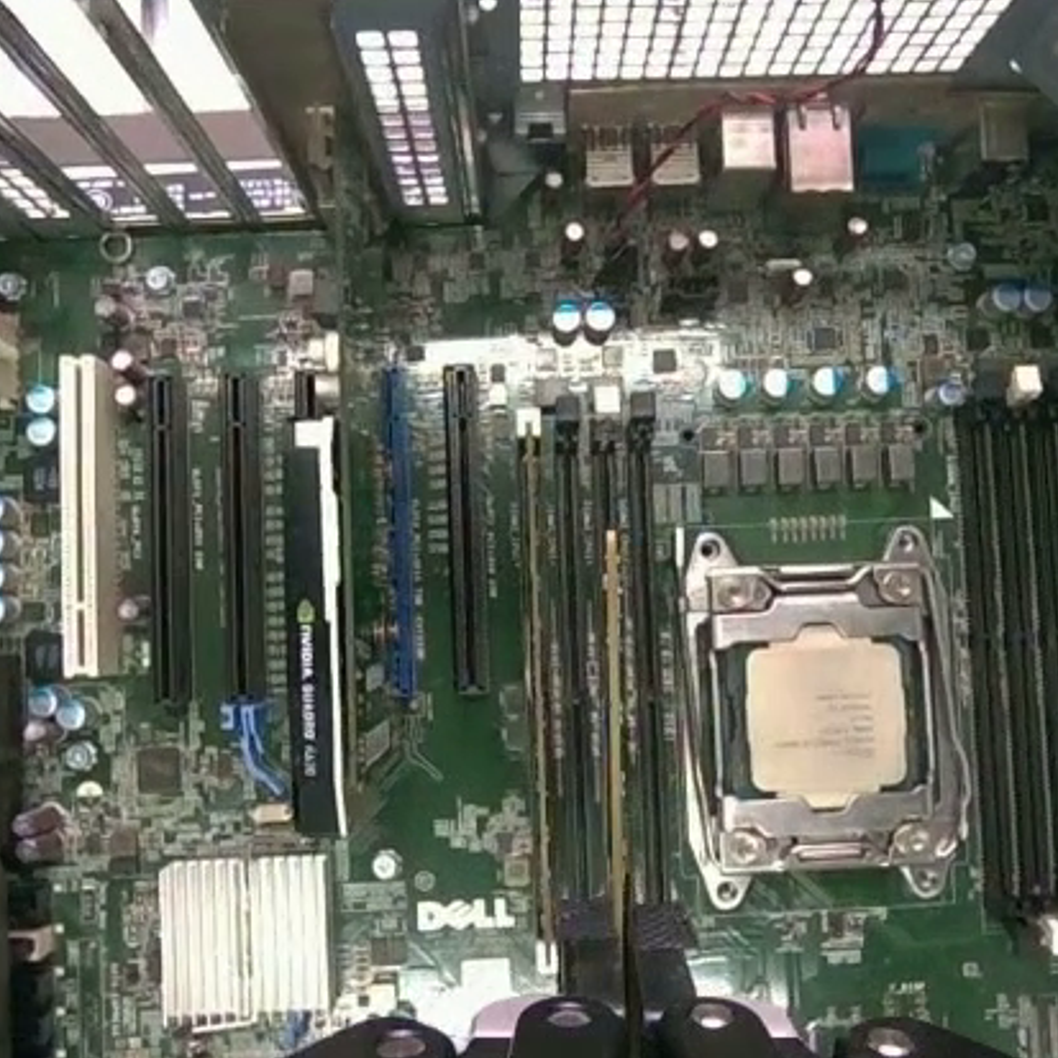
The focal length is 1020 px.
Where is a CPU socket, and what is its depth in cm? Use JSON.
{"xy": [821, 713], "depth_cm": 27.5}
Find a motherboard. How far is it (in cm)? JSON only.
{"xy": [523, 590], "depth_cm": 28.2}
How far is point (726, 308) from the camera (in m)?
0.29
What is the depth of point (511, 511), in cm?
28.4
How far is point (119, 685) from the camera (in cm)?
27.8
